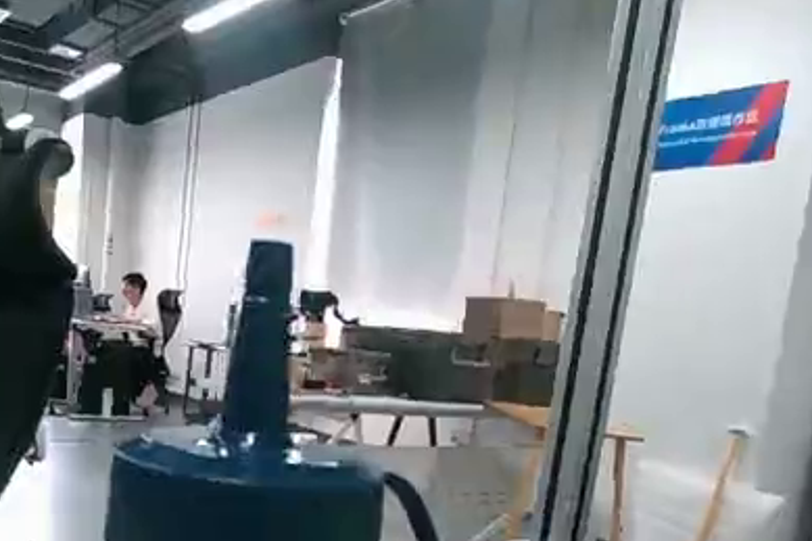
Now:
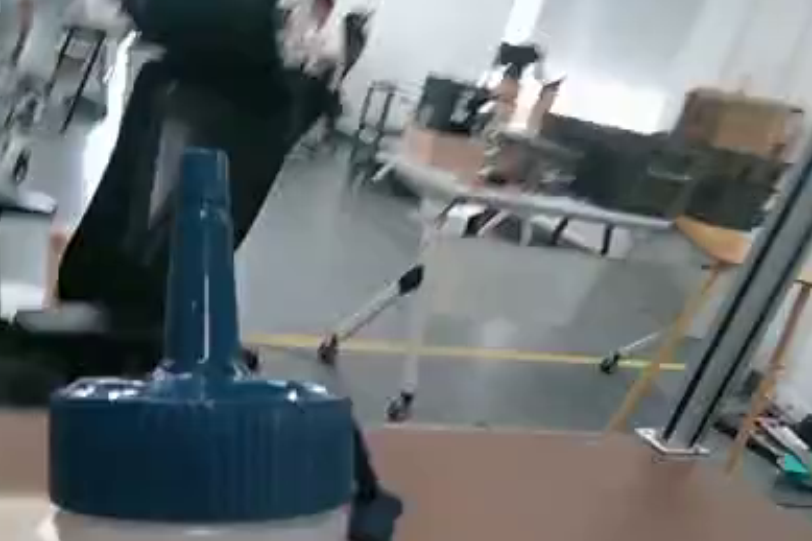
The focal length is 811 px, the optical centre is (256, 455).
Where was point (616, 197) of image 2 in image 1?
[430, 391]
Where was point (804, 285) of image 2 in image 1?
[616, 439]
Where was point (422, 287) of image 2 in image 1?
hidden
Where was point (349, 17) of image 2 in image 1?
[161, 295]
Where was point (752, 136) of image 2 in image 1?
[531, 327]
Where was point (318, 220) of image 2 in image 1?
hidden
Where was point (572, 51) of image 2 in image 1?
[363, 293]
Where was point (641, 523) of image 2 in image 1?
out of view
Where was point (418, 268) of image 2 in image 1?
hidden
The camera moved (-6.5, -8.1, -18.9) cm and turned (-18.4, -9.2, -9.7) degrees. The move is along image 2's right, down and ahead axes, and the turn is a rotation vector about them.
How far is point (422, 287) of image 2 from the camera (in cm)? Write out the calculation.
In image 1: hidden, so can't triangulate
Estimated depth ≈ 253.8 cm
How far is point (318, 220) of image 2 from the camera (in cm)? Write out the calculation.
In image 1: hidden, so can't triangulate
Estimated depth ≈ 480.1 cm
